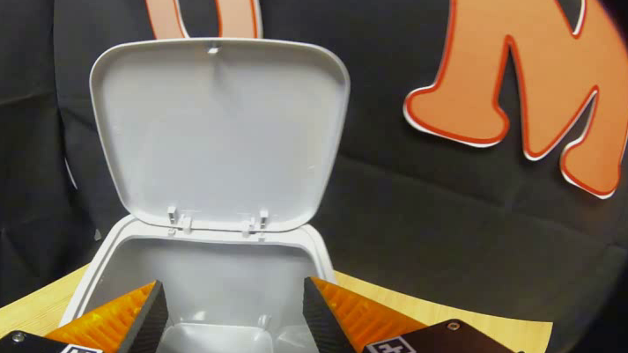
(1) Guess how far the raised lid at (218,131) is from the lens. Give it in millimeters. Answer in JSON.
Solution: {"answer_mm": 198}
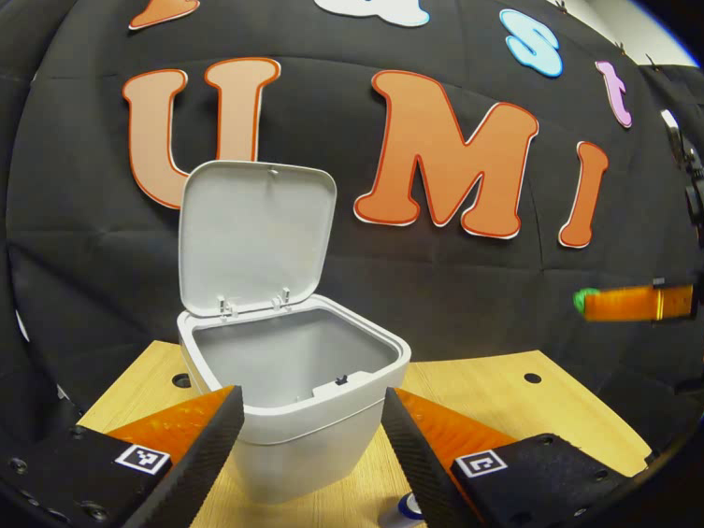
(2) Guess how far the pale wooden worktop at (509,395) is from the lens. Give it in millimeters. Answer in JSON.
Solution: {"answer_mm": 602}
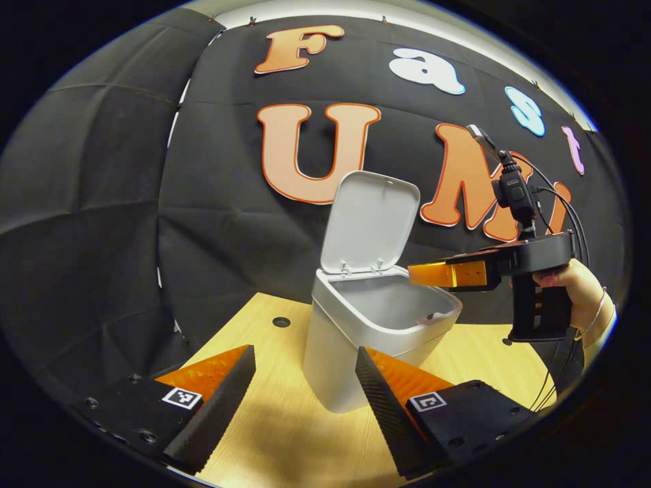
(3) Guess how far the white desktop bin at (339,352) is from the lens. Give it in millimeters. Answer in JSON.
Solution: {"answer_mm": 300}
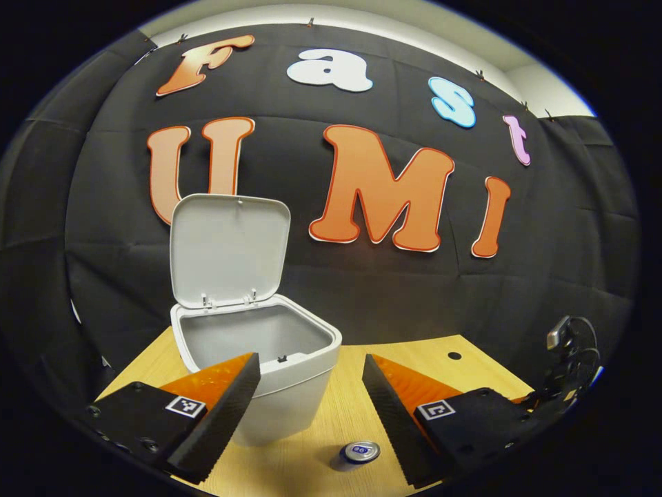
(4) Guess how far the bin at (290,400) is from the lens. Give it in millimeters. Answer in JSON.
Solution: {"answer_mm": 232}
